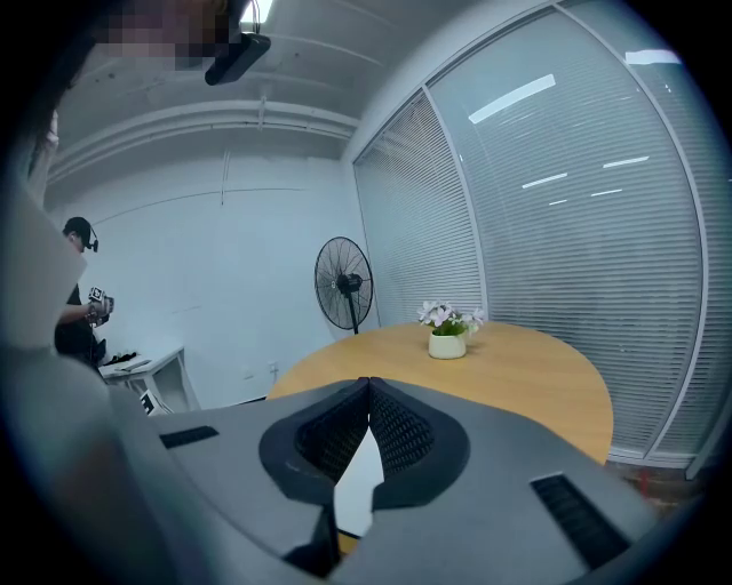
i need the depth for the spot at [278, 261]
Roughly 1.51 meters from the viewpoint.
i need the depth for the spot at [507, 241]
Roughly 0.70 meters from the viewpoint.
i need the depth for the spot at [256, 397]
Roughly 1.35 meters from the viewpoint.
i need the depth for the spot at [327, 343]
Roughly 1.69 meters from the viewpoint.
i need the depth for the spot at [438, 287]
Roughly 1.11 meters from the viewpoint.
